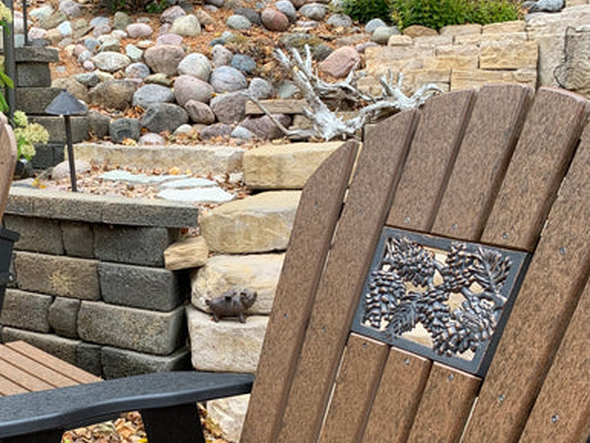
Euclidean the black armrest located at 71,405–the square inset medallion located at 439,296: 0.47 meters
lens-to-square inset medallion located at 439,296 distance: 1.68 meters
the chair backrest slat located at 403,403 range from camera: 1.70 meters
